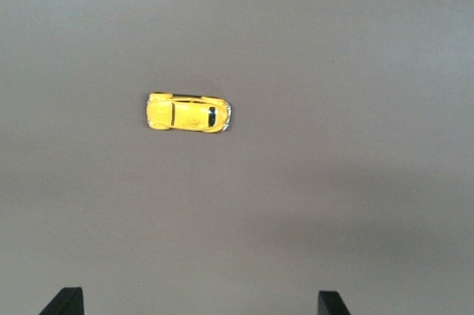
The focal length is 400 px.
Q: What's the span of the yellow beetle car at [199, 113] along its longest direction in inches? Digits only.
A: 4.2
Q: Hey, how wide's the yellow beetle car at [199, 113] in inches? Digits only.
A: 1.7
